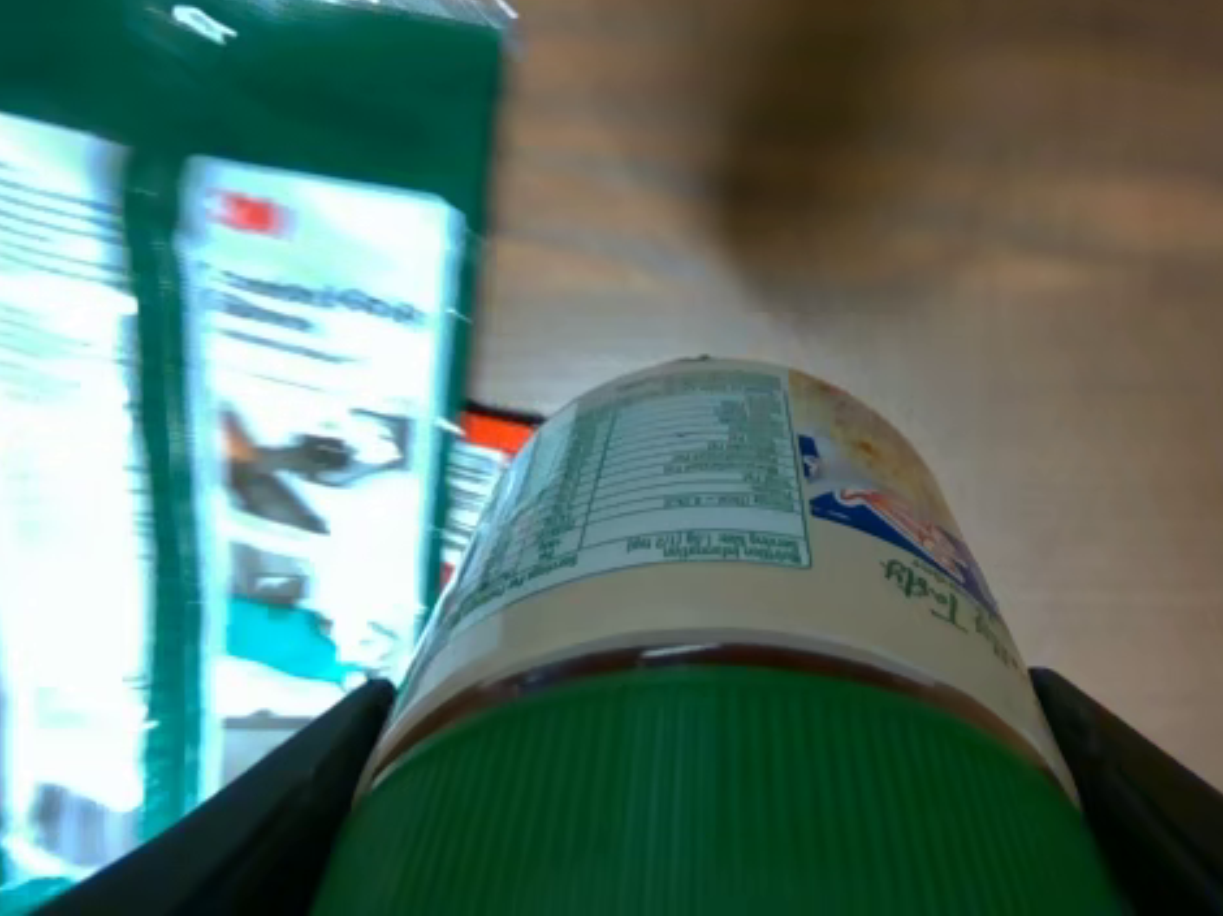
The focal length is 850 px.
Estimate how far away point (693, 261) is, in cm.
19.9
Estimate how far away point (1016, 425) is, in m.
0.20
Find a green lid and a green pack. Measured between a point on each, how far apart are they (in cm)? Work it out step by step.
Green lid: pixel (737, 789), depth ≈ 5.6 cm
Green pack: pixel (212, 139), depth ≈ 19.1 cm
Difference across the image ≈ 14.6 cm
Depth difference = 19.1 - 5.6 = 13.5 cm
Distance = √(difference across the image² + depth difference²) = √(14.6² + 13.5²) = 19.9 cm
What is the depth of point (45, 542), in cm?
23.3
